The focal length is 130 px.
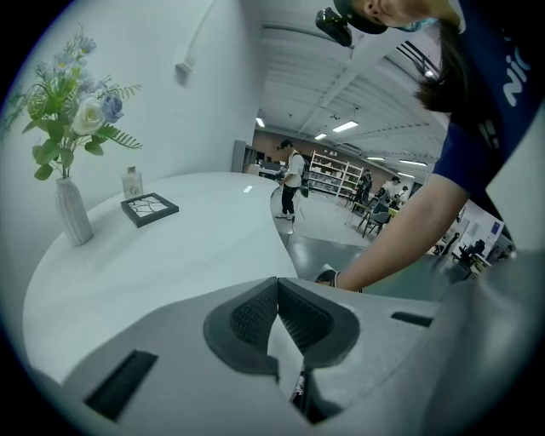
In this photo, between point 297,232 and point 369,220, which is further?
point 369,220

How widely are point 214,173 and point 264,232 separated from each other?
689 millimetres

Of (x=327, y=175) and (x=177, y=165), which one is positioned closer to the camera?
(x=177, y=165)

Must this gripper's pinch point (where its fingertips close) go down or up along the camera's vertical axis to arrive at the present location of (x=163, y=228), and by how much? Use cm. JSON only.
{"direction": "up", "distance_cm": 2.5}

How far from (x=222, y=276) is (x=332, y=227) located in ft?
9.358

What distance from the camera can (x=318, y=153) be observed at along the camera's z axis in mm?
4685

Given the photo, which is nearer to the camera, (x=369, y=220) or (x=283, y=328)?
(x=283, y=328)

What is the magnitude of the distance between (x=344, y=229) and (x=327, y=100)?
285.0cm

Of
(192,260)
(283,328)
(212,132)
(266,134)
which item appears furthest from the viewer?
(266,134)

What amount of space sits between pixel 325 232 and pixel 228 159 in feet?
6.904

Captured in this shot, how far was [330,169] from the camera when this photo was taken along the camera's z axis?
4746mm

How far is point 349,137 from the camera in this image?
3859 mm

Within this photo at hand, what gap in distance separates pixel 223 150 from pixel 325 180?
467.1 centimetres

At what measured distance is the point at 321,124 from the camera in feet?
11.970

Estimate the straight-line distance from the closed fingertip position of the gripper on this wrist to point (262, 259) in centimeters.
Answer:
11.9

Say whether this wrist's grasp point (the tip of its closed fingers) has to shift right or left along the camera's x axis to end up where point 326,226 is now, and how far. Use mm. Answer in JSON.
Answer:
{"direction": "right", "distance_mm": 1117}

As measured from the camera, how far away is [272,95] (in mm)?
2524

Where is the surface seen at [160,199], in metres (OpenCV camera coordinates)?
(-0.322, -0.044, 0.293)

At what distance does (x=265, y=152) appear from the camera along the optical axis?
4767 millimetres

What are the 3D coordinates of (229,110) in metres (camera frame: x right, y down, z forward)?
(-0.401, -0.938, 0.923)

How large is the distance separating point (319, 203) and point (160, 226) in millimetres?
4322

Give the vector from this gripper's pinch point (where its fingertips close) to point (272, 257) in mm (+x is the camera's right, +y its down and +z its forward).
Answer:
(-13, 25, 122)

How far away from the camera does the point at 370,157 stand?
4.237m

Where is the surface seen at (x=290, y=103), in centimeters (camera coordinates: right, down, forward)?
(43.2, -297.6, 276.4)

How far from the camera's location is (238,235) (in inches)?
10.52

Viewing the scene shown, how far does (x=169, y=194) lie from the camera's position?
1.180 feet

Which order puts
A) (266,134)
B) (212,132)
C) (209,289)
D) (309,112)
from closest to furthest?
(209,289) → (212,132) → (309,112) → (266,134)
